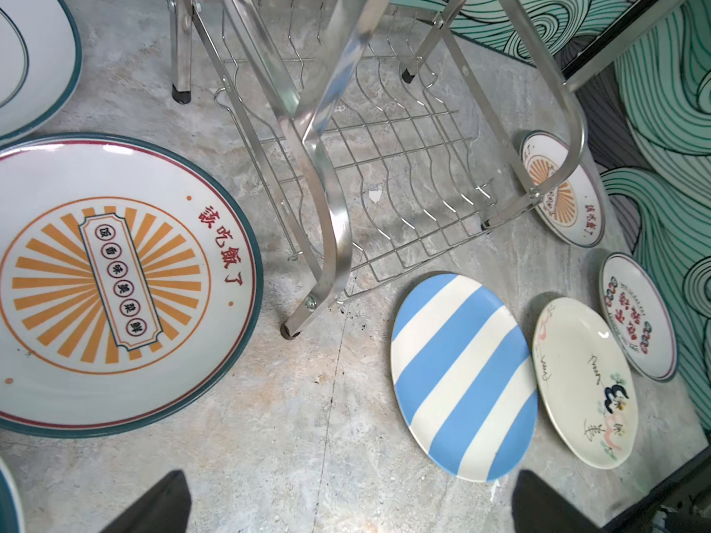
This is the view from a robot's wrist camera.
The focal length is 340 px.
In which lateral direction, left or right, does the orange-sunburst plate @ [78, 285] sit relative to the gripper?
left
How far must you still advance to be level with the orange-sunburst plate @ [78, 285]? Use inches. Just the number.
5.9
